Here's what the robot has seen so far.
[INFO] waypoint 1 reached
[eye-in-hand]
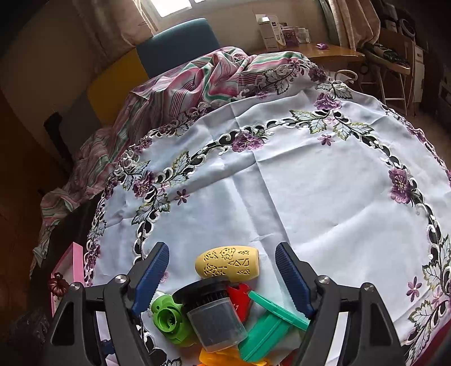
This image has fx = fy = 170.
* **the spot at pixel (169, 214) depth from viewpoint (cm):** 27
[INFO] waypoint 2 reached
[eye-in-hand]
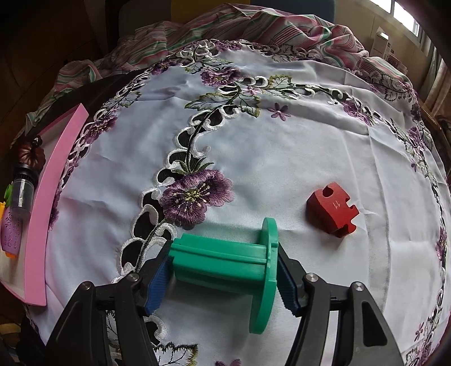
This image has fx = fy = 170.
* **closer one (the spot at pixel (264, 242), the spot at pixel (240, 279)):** spot at pixel (240, 279)
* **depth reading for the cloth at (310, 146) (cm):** 16
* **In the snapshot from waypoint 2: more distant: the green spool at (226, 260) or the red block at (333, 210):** red block
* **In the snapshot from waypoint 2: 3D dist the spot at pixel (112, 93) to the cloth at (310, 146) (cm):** 35
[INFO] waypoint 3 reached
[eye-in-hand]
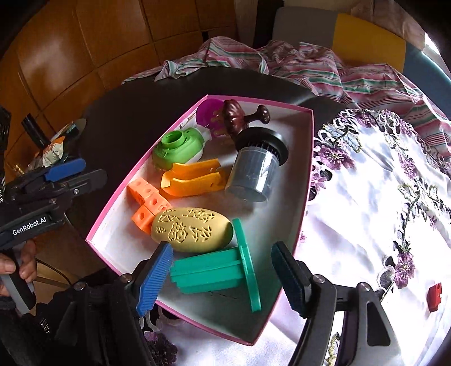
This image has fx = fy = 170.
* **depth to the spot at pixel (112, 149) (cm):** 29
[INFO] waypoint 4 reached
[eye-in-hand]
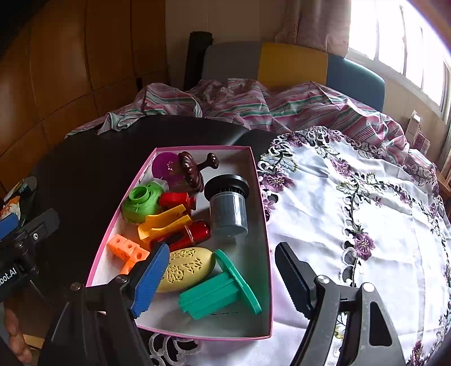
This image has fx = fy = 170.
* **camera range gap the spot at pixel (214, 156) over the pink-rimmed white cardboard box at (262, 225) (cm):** 5
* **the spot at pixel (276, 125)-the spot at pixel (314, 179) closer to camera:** spot at pixel (314, 179)
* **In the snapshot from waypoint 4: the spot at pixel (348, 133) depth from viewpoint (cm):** 44
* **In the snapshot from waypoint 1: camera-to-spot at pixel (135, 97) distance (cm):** 56
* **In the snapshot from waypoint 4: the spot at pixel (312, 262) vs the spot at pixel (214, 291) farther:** spot at pixel (312, 262)
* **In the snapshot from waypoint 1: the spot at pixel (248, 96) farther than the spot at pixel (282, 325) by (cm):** 25
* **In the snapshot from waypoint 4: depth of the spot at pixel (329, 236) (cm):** 21
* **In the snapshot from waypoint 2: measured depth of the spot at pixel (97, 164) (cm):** 16
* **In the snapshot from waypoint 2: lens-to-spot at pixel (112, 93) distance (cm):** 24
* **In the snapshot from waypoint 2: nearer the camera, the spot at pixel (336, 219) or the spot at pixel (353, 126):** spot at pixel (336, 219)
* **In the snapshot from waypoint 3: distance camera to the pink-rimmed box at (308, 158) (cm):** 17
